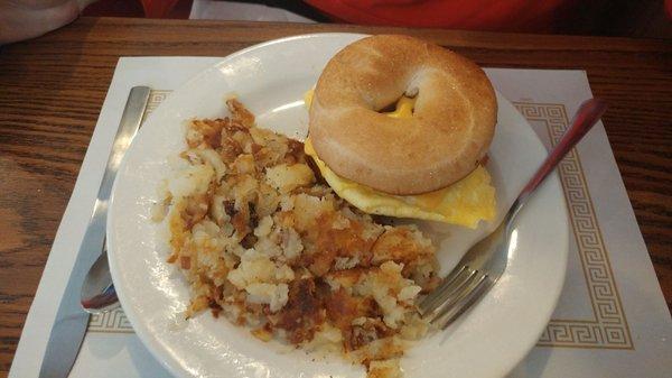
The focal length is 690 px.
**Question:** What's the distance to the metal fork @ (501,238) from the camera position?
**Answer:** Approximately 38.0 centimetres.

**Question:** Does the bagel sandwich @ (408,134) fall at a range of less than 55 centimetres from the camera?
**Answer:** Yep.

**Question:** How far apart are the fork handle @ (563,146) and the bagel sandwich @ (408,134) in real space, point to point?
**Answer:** Approximately 9.8 centimetres.

